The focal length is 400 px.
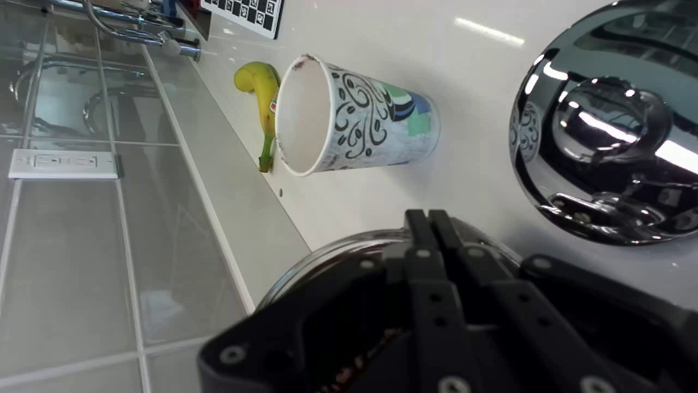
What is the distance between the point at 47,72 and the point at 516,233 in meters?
0.945

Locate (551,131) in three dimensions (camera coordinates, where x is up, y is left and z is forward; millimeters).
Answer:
(40, -121, 244)

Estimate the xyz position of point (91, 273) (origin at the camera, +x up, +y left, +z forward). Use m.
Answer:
(-0.078, 0.271, 0.416)

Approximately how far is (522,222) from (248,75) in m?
0.496

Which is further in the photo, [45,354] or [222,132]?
[222,132]

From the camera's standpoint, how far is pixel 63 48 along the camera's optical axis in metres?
0.953

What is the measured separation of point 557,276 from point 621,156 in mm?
138

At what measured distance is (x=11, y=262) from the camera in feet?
1.309

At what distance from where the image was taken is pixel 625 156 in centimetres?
21.1

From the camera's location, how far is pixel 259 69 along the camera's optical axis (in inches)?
23.91

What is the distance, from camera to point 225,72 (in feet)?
2.746

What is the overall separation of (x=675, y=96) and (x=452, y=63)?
16.4 centimetres

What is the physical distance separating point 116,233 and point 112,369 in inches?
7.42

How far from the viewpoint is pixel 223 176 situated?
63.8 cm

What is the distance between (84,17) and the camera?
1.174 m

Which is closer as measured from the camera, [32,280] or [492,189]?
[492,189]

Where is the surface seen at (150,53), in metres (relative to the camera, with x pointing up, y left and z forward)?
(0.393, 0.548, 1.085)

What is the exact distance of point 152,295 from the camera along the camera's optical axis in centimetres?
41.3

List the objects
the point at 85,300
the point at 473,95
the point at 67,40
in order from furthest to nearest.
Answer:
the point at 67,40 > the point at 85,300 > the point at 473,95

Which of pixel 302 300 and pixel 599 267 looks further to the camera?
pixel 599 267

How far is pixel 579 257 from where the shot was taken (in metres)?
0.247

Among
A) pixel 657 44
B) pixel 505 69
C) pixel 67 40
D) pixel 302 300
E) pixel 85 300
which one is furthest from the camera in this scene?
pixel 67 40

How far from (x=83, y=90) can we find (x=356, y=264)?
88.1cm
